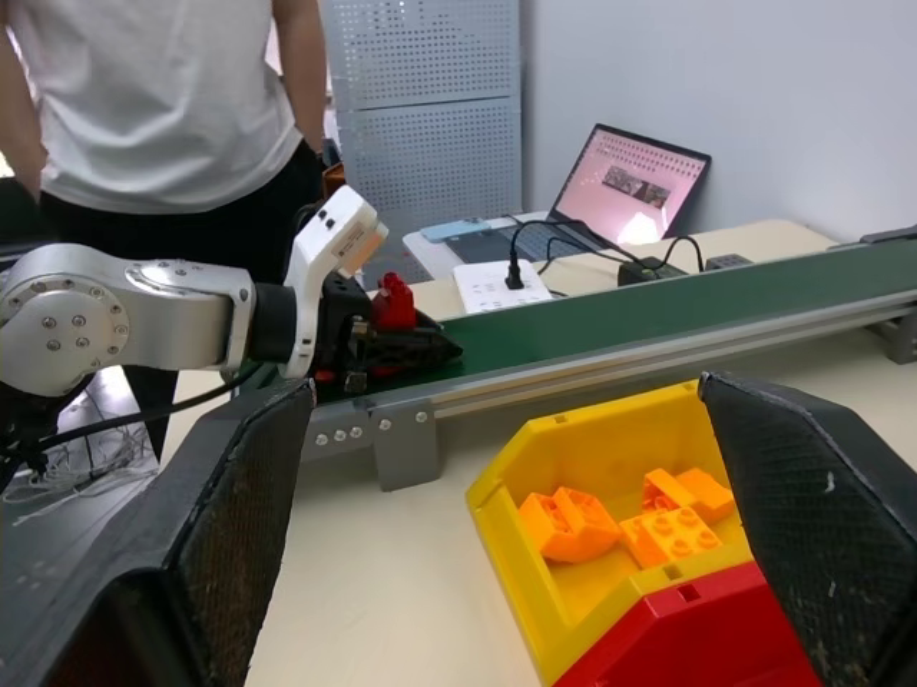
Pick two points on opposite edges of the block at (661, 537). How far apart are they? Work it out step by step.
True size ≈ 4.2 cm
Edges: (628, 547), (705, 525)
Size in pixels = √((705 − 628)² + (547 − 525)²) = 80 px
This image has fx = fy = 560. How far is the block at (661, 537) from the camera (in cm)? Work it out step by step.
Distance = focal length × true size ÷ size in pixels = 560 × 4.2 ÷ 80 = 29.4 cm
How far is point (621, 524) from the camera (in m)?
0.318
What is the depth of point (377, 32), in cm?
128.2
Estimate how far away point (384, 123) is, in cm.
139.0
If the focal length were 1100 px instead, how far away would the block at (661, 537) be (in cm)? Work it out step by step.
Distance = focal length × true size ÷ size in pixels = 1100 × 4.2 ÷ 80 = 57.8 cm
